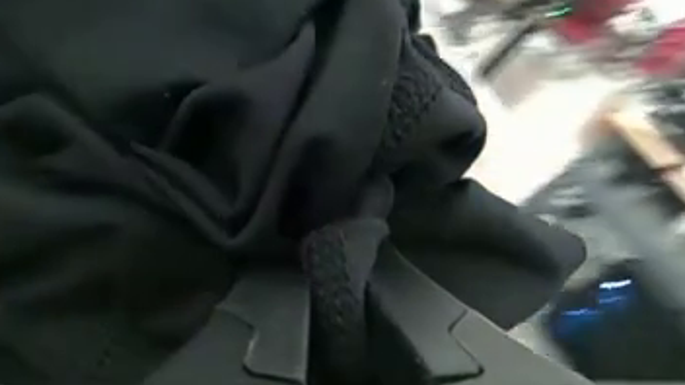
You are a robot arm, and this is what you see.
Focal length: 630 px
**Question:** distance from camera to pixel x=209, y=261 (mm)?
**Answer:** Estimated at 93mm.

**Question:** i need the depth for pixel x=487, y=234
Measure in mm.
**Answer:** Its depth is about 110mm.

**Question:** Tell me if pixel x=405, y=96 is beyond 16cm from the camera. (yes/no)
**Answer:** no

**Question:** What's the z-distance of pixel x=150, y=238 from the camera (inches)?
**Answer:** Estimated at 3.6in.

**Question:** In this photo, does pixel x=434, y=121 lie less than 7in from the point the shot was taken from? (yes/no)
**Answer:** yes

